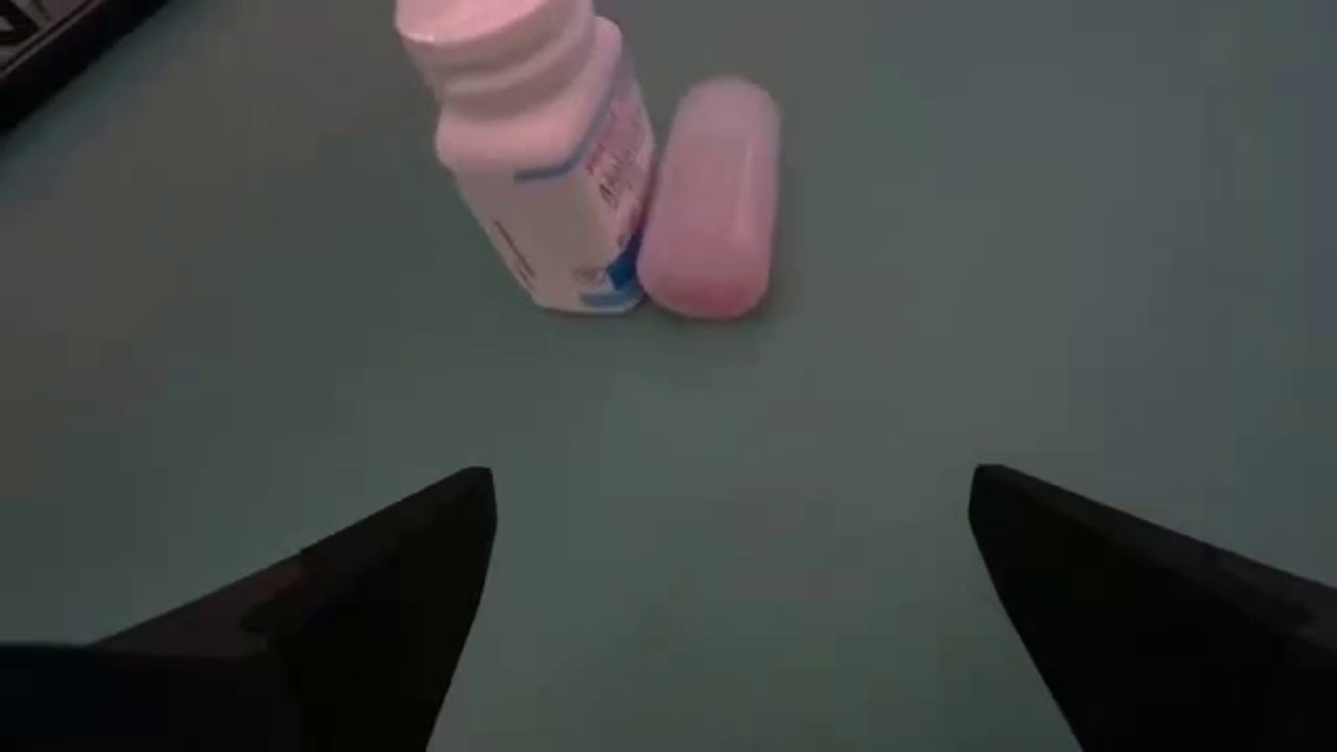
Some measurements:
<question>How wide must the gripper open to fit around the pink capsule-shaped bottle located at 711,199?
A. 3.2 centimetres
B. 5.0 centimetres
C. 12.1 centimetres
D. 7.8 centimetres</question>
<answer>A</answer>
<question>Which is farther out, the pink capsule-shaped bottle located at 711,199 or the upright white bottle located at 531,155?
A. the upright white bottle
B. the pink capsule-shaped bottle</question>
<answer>B</answer>
